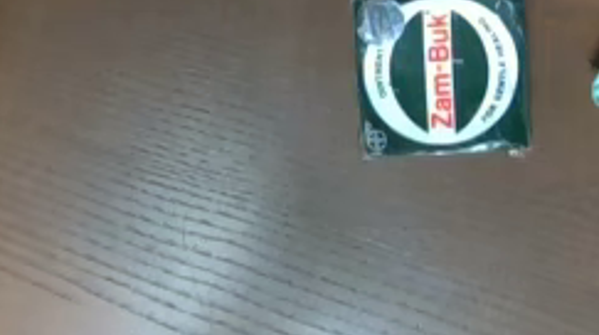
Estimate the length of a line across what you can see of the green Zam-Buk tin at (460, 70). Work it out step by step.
Actual size ≈ 6.0 cm
Edges: (359, 75), (526, 67)
Apparent size = √((526 - 359)² + (75 - 67)²) = 167 px
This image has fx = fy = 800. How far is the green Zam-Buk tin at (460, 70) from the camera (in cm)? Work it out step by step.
Depth = focal length × actual size / apparent size = 800 × 6.0 / 167 = 28.7 cm
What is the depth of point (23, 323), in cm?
36.8
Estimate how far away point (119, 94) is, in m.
0.344
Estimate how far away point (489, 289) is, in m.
0.329
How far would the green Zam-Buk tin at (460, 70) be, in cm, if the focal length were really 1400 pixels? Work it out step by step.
Depth = focal length × actual size / apparent size = 1400 × 6.0 / 167 = 50.3 cm
